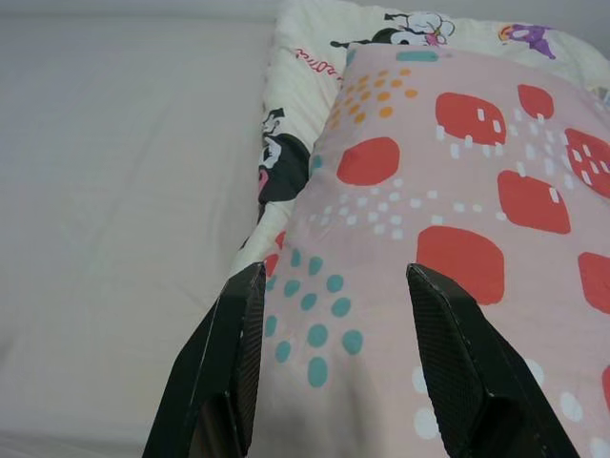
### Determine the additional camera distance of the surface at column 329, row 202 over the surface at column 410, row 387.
approx. 11.1 centimetres

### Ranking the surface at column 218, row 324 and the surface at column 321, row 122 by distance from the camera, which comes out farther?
the surface at column 321, row 122

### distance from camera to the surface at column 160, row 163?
approx. 53.7 centimetres

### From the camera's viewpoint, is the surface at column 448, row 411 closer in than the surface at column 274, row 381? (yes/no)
yes

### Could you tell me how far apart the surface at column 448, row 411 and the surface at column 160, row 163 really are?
approx. 52.3 centimetres

